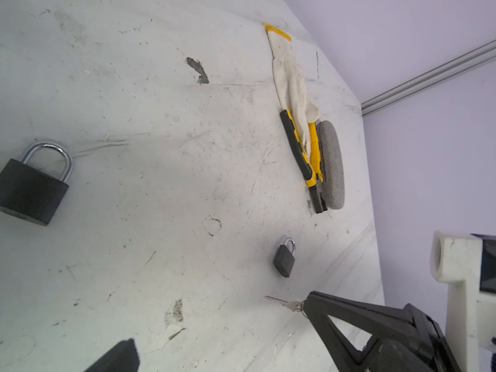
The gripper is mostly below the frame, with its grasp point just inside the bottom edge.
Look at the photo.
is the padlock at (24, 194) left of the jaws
yep
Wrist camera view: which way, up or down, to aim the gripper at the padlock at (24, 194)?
up
